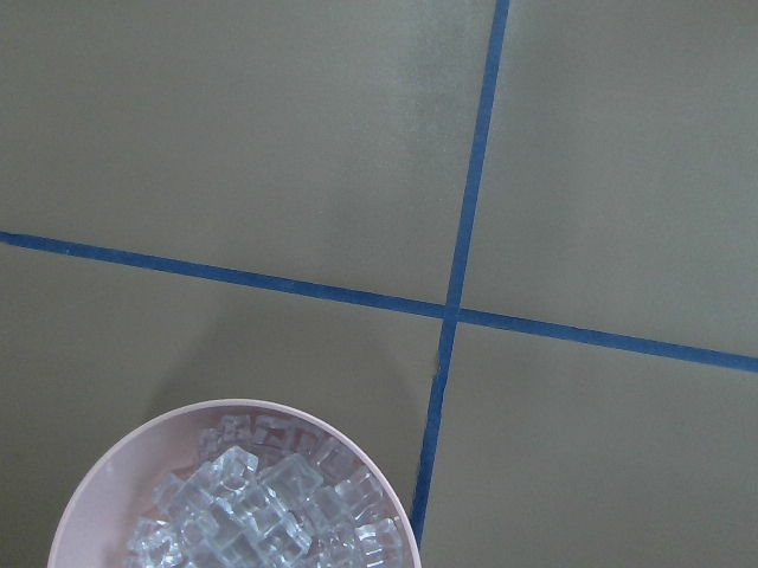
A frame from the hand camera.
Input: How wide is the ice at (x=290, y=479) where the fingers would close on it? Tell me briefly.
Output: Measured across, the ice at (x=290, y=479) comes to 2.7 centimeters.
